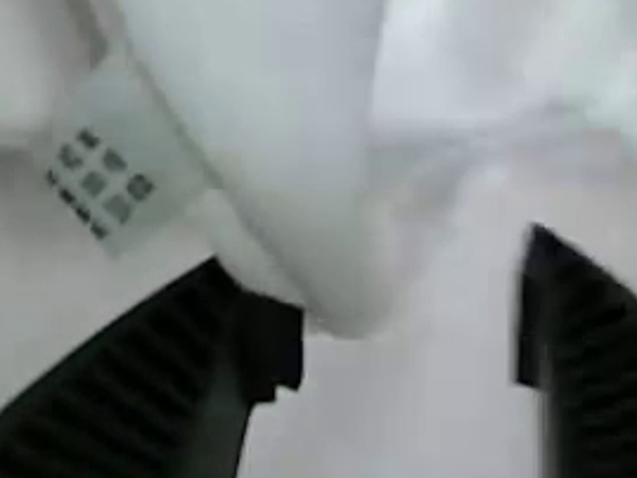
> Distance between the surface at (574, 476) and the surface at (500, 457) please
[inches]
roughly 2.5 in
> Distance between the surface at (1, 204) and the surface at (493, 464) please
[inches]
roughly 3.4 in
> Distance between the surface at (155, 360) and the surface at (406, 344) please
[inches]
roughly 1.8 in
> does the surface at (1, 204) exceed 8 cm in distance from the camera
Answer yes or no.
yes
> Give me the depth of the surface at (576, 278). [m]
roughly 0.142 m
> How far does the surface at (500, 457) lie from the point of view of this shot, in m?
roughly 0.173 m
